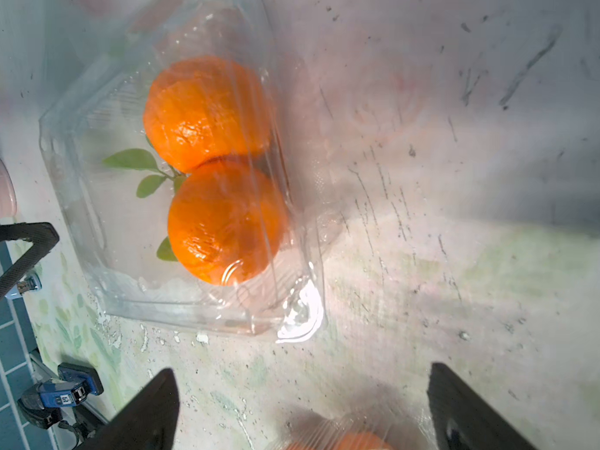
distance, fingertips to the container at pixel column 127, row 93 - 252 millimetres
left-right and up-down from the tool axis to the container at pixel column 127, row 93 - left: 143 millimetres and up: 59 millimetres
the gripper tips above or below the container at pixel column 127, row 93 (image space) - below
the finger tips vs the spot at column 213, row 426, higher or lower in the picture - higher
